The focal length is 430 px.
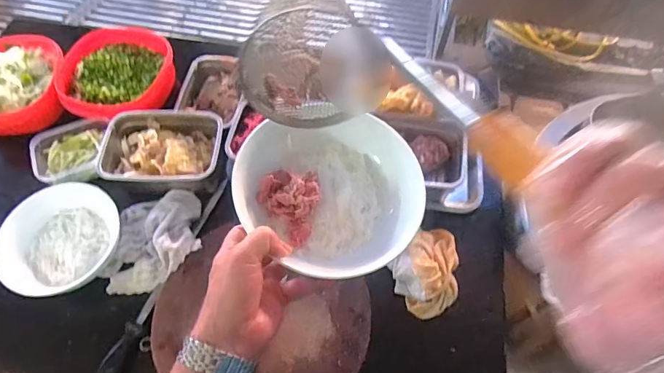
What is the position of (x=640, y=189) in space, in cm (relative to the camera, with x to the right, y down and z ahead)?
(11.2, 0.1, 15.9)

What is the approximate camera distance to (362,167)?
1.637ft

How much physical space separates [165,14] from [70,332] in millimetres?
1706

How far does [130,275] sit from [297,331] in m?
0.31

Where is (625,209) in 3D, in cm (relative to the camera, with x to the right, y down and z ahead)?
(10.8, 0.9, 16.0)

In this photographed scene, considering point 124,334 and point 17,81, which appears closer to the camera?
point 124,334

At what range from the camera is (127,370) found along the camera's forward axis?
66.7cm

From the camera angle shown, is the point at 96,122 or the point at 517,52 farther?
the point at 517,52

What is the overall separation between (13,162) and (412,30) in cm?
165.0

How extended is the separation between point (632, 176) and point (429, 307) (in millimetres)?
584

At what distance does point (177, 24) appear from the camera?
1950 mm

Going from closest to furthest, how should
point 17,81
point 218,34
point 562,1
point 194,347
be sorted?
point 194,347, point 17,81, point 562,1, point 218,34

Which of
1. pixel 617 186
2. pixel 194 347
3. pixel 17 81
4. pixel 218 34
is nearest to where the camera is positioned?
pixel 617 186

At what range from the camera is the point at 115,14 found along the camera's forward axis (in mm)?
1964

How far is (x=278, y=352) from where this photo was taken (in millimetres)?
648

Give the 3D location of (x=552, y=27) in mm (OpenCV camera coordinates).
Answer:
(901, -649, 1792)

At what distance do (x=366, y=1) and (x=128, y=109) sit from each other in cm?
159.3

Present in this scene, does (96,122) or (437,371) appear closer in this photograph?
(437,371)

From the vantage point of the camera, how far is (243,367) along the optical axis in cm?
36.1

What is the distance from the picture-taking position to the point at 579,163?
0.17 meters

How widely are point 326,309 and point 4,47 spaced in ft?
2.64

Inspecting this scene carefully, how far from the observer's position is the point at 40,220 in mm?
736

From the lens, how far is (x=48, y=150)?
811mm
